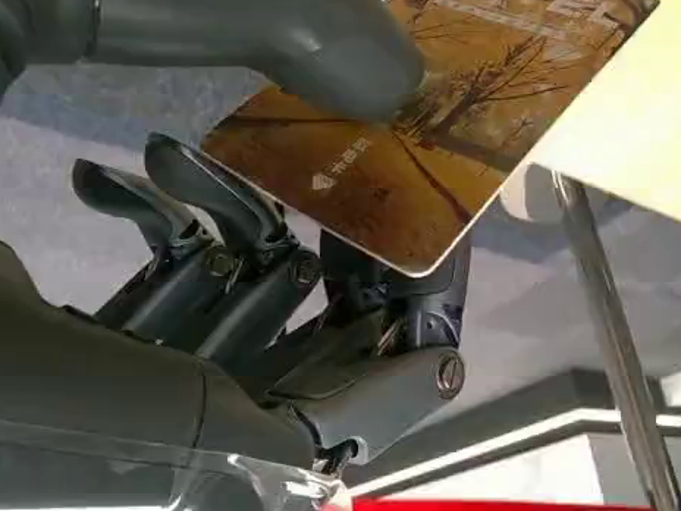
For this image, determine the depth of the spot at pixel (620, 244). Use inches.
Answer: 78
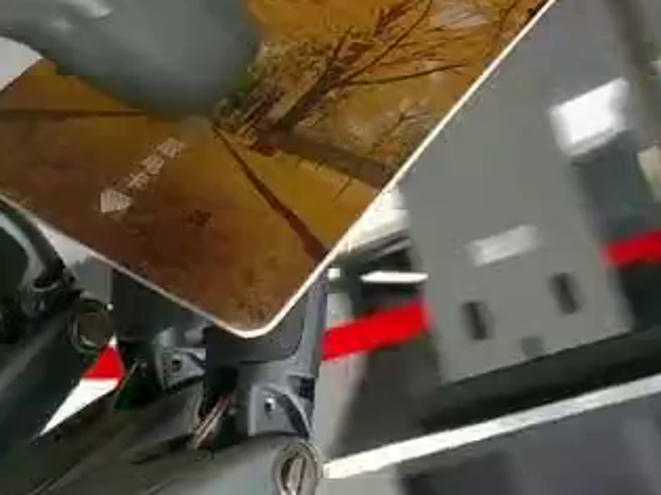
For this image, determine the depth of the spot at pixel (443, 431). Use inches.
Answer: 40
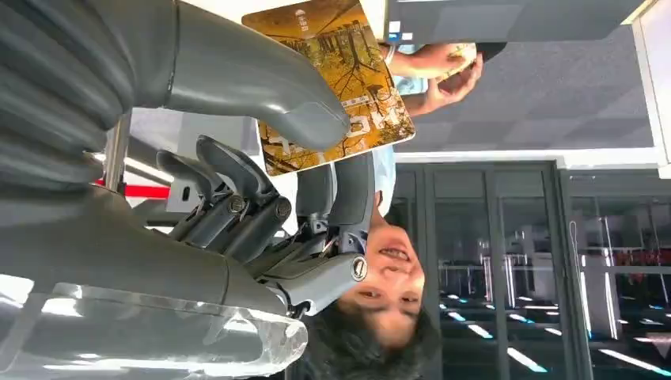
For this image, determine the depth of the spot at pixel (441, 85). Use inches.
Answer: 29
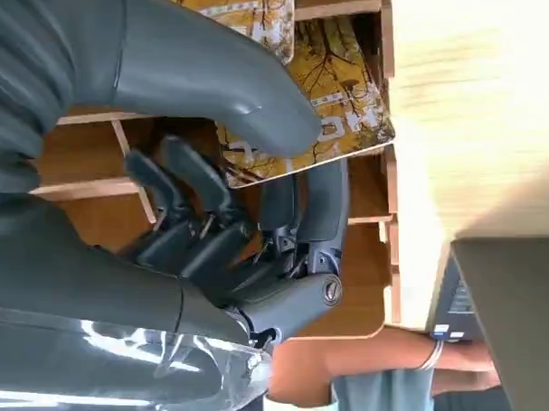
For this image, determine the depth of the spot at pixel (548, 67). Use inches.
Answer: 8
